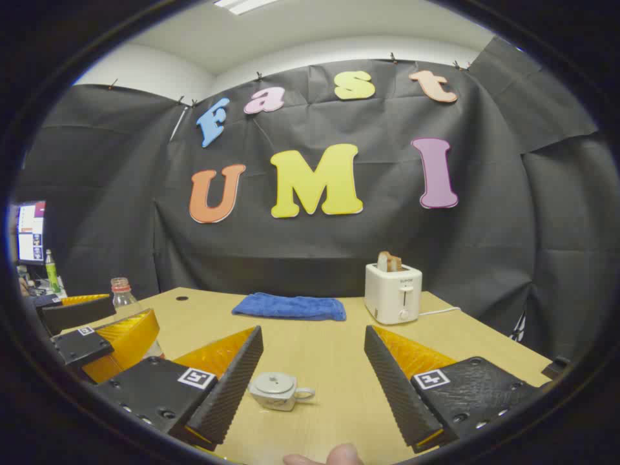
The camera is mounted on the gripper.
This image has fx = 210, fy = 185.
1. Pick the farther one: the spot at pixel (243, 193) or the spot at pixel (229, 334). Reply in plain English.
The more distant is the spot at pixel (243, 193).
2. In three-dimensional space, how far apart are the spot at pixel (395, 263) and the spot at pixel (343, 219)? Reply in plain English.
approx 270 millimetres
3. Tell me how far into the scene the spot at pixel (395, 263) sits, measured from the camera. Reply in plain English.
Approximately 562 millimetres.
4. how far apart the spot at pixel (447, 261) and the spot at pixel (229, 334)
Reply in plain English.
770 millimetres or so.
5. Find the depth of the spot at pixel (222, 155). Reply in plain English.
Looks like 942 millimetres.
